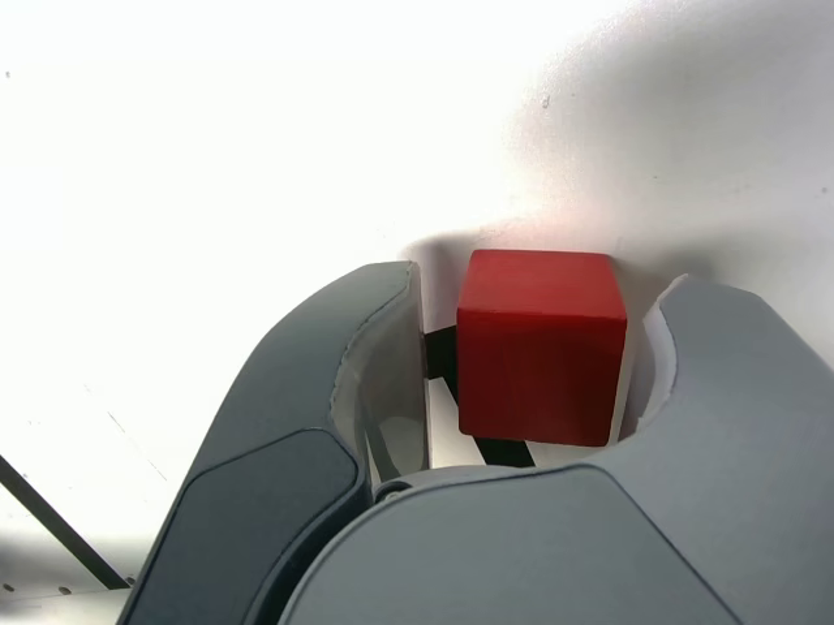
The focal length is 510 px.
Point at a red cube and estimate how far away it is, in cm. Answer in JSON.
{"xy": [541, 352], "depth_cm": 12.2}
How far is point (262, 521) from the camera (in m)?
0.064
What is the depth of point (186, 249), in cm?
18.0
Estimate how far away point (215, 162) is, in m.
0.162
